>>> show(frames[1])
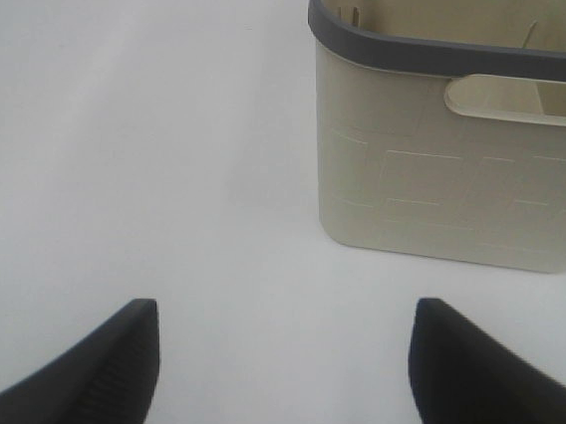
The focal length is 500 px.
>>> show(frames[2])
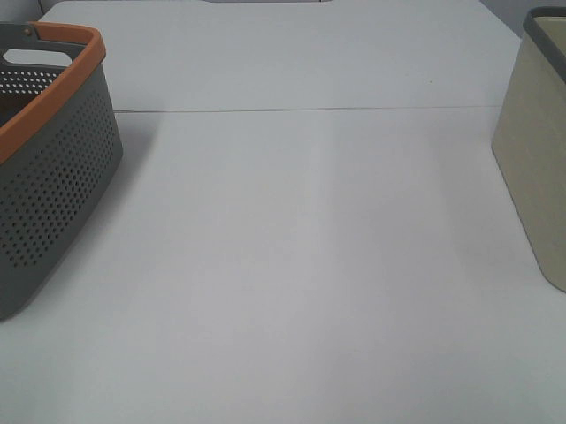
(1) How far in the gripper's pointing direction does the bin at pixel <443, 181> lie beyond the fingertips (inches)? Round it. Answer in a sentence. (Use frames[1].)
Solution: The bin at pixel <443, 181> lies ahead of the gripper tips, along the gripper axis, by 8 in.
